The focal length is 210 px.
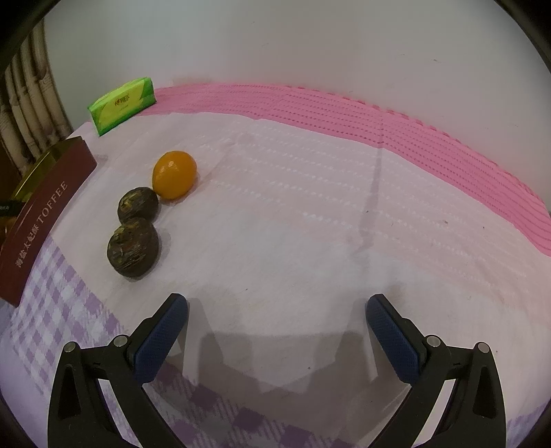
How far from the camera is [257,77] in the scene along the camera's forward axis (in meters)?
0.316

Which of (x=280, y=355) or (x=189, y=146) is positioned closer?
(x=280, y=355)

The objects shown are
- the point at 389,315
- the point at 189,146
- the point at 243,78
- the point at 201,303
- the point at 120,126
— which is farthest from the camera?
the point at 243,78

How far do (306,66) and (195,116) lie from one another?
0.661 feet

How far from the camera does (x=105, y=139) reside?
0.816ft

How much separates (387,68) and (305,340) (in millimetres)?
368

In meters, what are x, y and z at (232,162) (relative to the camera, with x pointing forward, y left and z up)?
(0.182, 0.040, 0.064)

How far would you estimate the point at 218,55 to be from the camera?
0.957ft

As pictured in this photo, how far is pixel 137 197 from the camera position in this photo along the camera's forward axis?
13.4cm

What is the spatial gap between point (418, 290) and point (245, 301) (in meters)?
0.111

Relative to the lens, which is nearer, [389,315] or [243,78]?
[389,315]

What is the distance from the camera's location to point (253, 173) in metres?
0.173

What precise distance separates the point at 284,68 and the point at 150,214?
1.070ft

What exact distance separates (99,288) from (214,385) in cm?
10.9

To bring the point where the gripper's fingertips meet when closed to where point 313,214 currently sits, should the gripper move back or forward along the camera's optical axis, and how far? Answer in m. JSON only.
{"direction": "forward", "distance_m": 0.019}

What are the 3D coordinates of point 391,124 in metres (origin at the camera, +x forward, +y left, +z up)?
(0.240, -0.163, 0.154)

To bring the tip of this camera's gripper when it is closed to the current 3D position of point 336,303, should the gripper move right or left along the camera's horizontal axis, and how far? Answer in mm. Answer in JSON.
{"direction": "right", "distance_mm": 33}

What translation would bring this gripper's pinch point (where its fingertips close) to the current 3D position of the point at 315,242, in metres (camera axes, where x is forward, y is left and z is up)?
(0.006, -0.024, 0.030)

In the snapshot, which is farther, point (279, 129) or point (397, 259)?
point (279, 129)

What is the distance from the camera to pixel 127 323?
0.101 meters

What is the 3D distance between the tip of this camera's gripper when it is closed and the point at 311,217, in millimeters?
56

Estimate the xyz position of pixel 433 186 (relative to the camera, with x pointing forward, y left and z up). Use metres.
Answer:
(0.171, -0.161, 0.048)

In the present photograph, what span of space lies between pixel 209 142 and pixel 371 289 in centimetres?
20.4

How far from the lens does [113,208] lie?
15.5 centimetres

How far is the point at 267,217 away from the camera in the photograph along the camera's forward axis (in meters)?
0.147

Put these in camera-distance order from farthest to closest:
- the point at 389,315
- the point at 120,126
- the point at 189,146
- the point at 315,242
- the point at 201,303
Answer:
the point at 120,126 → the point at 189,146 → the point at 315,242 → the point at 201,303 → the point at 389,315

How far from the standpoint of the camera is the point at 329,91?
0.294 meters
